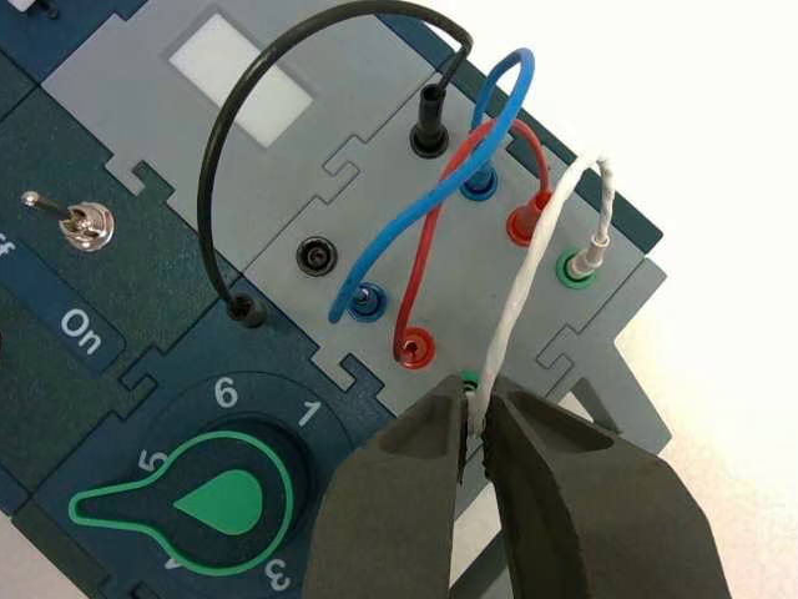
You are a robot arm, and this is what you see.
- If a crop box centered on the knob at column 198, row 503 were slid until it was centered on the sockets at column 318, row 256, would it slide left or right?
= right
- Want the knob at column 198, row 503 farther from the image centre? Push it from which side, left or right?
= right
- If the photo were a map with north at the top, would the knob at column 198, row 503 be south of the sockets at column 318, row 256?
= yes
